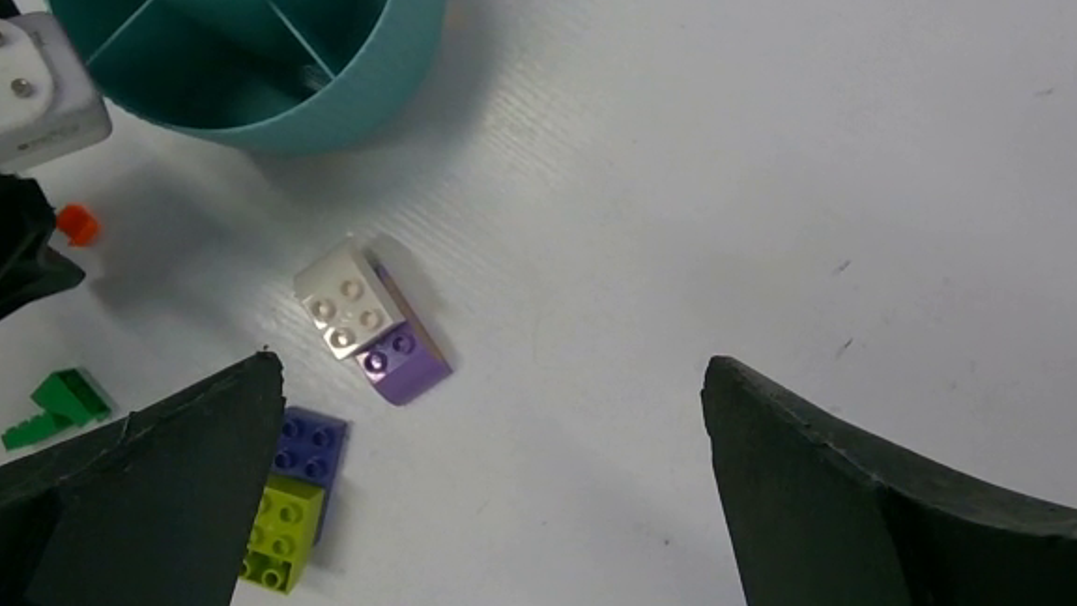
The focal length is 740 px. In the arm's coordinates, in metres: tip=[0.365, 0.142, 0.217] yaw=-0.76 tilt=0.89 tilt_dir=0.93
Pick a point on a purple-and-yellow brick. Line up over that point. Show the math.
Purple-and-yellow brick: pixel (292, 490)
Where the gripper would land: (568, 322)
Error right in the image ≈ -0.128 m
Error up in the image ≈ -0.080 m
Image right, in the arm's axes = (cos(yaw), sin(yaw)) = (cos(-0.76), sin(-0.76)) = (0.725, -0.689)
Image up, in the arm's axes = (-sin(yaw), cos(yaw)) = (0.689, 0.725)
Move = error right · image right + error up · image up = -0.128 · (0.725, -0.689) + (-0.080) · (0.689, 0.725) = (-0.148, 0.030) m
Goal = tip + move = (0.365, 0.142) + (-0.148, 0.030) = (0.217, 0.172) m
Distance to move = √((-0.148)² + 0.030²) = 0.151 m
Lined up to begin with (within 0.02 m)? 0.151 ≥ 0.02, so no
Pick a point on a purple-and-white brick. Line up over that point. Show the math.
Purple-and-white brick: pixel (371, 324)
Where the gripper would land: (568, 322)
Error right in the image ≈ -0.084 m
Error up in the image ≈ 0.000 m
Image right, in the arm's axes = (cos(yaw), sin(yaw)) = (cos(-0.76), sin(-0.76)) = (0.725, -0.689)
Image up, in the arm's axes = (-sin(yaw), cos(yaw)) = (0.689, 0.725)
Move = error right · image right + error up · image up = -0.084 · (0.725, -0.689) + 0.000 · (0.689, 0.725) = (-0.061, 0.058) m
Goal = tip + move = (0.365, 0.142) + (-0.061, 0.058) = (0.304, 0.200) m
Distance to move = √((-0.061)² + 0.058²) = 0.084 m
Lined up to begin with (within 0.02 m)? 0.084 ≥ 0.02, so no
